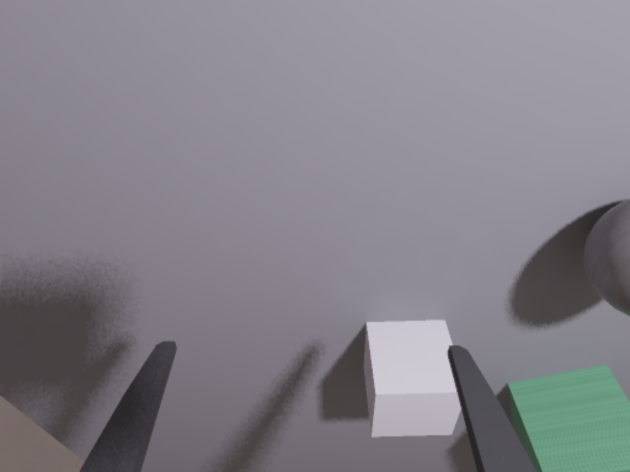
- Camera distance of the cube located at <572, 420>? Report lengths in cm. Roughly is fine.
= 25
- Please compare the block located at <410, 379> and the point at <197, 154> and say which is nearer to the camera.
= point at <197, 154>
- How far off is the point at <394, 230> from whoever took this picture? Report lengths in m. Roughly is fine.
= 0.19
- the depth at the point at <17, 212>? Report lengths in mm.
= 186
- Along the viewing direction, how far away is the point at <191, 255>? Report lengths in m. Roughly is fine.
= 0.20
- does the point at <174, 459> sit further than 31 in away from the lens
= No.
